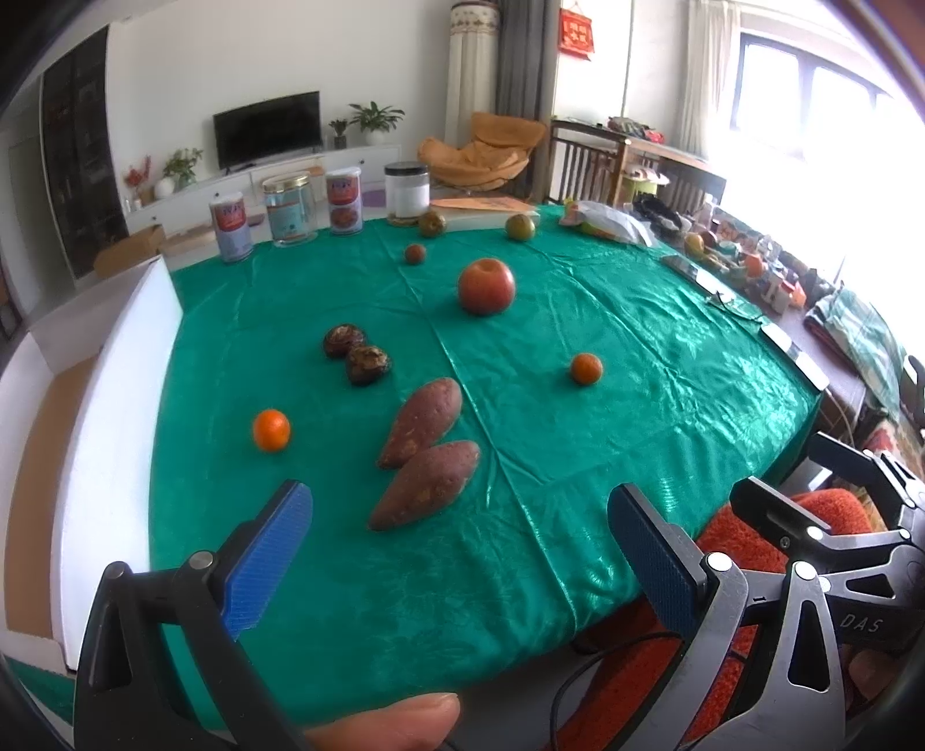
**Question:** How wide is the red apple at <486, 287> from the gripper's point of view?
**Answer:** ~6.5 centimetres

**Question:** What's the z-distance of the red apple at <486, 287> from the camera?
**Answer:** ~37.7 centimetres

